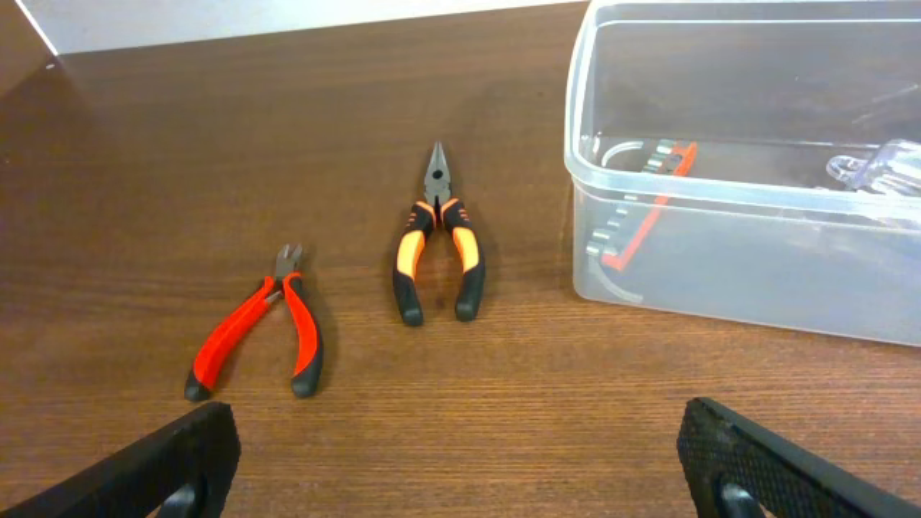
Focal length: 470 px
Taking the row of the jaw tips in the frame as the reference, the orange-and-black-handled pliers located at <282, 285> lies above it.
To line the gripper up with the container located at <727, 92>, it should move 18.1 centimetres to the right and 3.6 centimetres up.
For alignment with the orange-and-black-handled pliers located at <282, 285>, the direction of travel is left.
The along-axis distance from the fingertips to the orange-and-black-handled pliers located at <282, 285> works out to 17.9 centimetres.
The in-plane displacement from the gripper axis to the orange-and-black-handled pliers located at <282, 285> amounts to 11.0 centimetres to the left and 6.8 centimetres down.
